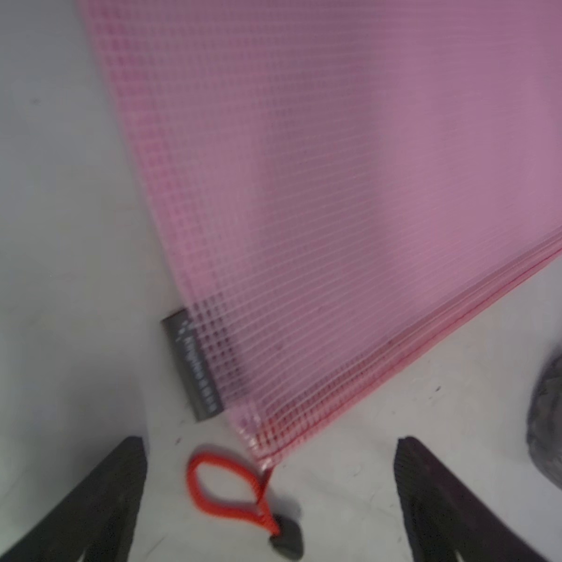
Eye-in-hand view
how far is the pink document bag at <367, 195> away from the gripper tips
3.6 in
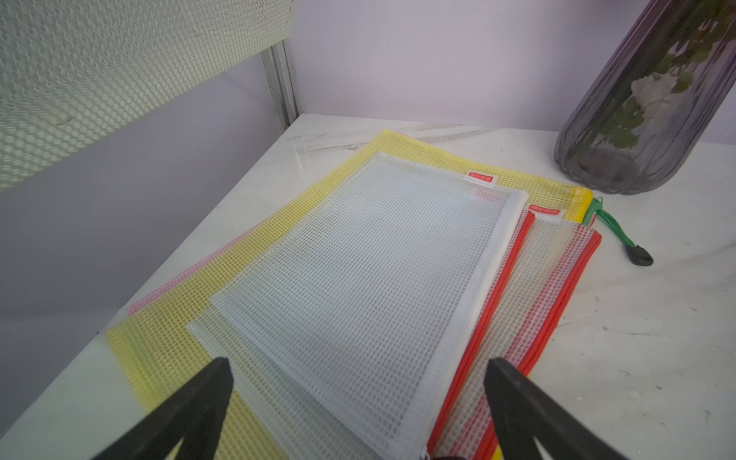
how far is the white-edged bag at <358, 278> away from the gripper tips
4.6 in
